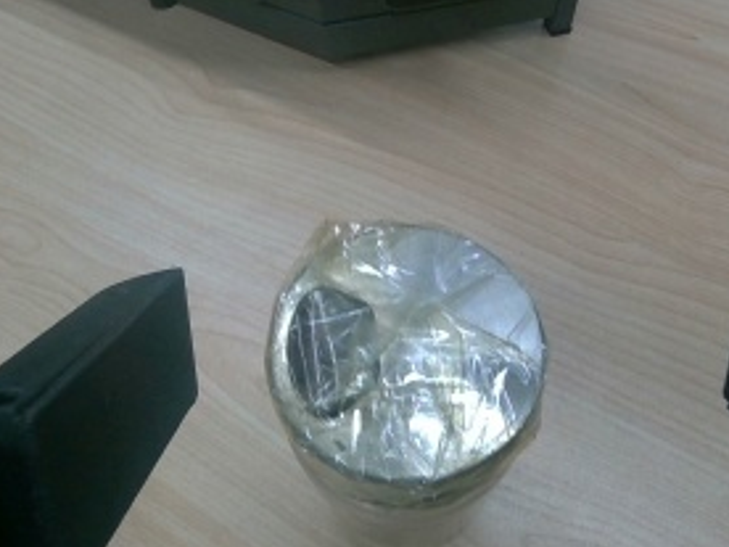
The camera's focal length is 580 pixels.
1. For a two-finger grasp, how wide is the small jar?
2 inches
